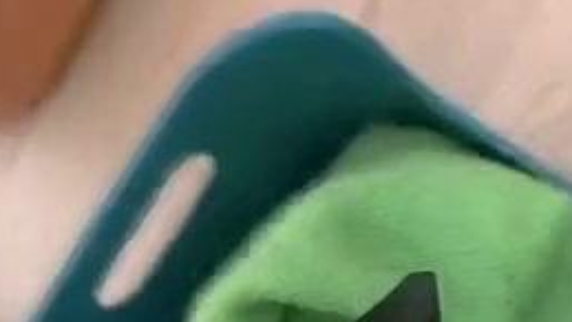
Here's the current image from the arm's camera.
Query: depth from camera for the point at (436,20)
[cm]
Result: 22.9 cm
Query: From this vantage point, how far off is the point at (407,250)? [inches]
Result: 6.0 in
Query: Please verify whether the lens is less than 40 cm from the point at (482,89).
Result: yes
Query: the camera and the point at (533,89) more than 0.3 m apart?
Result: no
